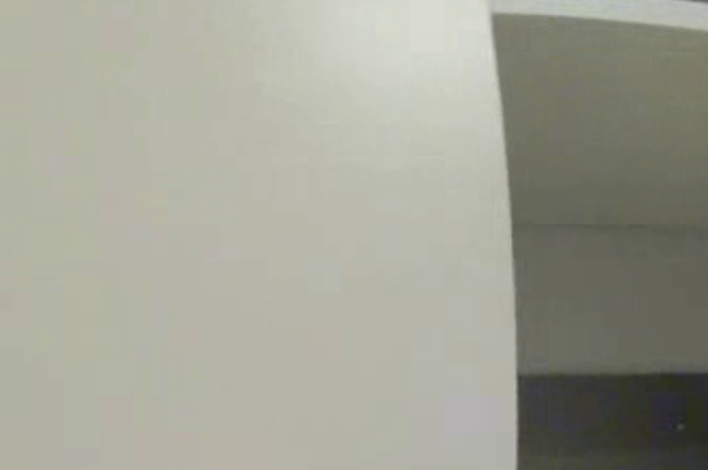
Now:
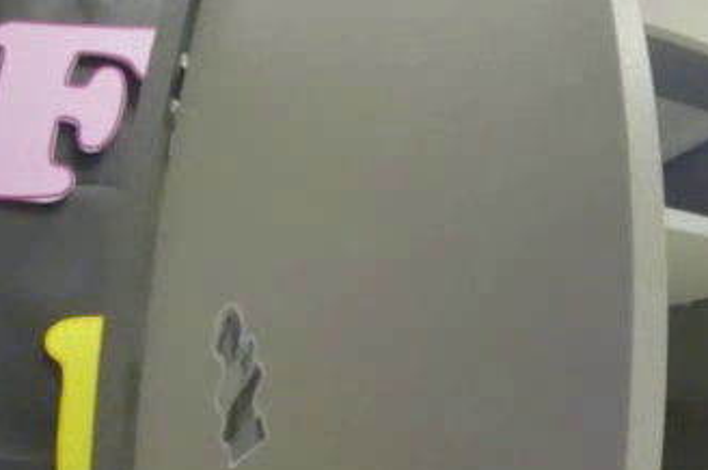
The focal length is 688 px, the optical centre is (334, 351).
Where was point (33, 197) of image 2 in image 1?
hidden
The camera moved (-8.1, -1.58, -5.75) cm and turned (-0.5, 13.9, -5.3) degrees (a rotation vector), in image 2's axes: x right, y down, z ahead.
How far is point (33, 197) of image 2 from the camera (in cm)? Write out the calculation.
Same point in image 1: hidden, so can't triangulate
Depth by eye ≈ 58.6 cm
